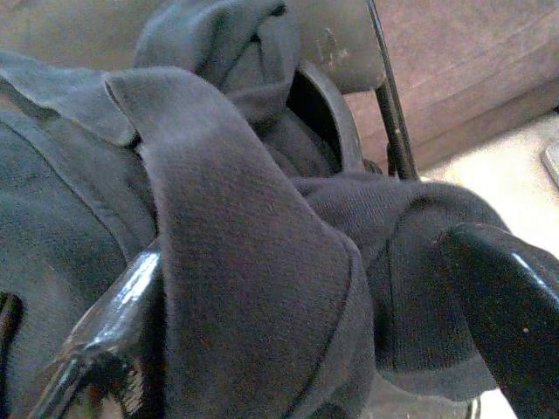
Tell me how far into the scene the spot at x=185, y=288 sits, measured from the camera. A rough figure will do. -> 0.06 m
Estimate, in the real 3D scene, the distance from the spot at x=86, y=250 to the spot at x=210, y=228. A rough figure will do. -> 0.05 m
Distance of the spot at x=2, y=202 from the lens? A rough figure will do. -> 0.10 m
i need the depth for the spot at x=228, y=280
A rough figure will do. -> 0.07 m
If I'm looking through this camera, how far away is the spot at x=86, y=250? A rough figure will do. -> 0.10 m
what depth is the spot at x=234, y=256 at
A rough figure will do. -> 0.07 m
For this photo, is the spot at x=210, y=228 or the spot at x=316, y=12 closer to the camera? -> the spot at x=210, y=228
